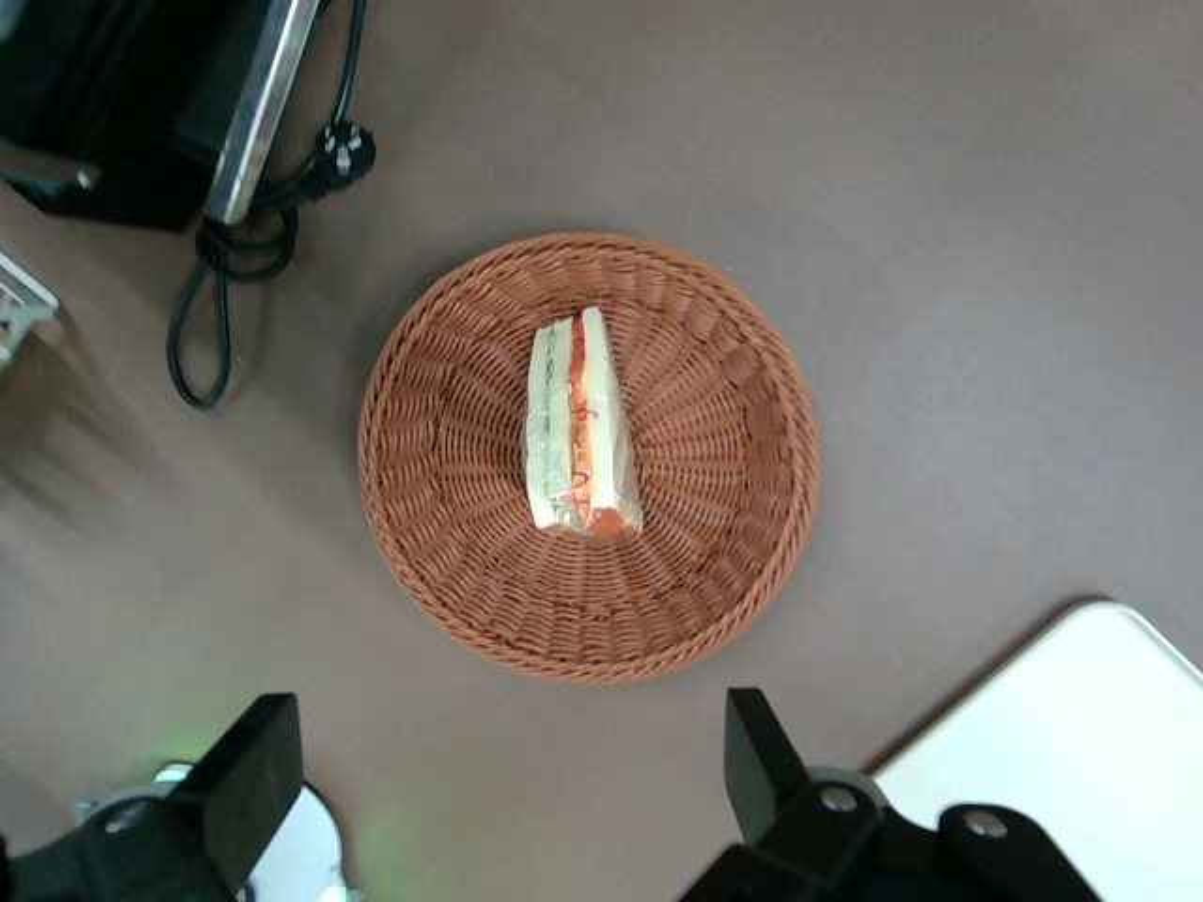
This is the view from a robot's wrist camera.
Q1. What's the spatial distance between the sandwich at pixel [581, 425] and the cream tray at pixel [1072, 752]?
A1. 43.6 cm

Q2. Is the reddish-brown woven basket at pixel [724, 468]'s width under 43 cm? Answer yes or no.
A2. Yes

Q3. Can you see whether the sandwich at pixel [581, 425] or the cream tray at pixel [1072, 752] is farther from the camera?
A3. The cream tray

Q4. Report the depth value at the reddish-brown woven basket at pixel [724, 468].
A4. 49.5 cm

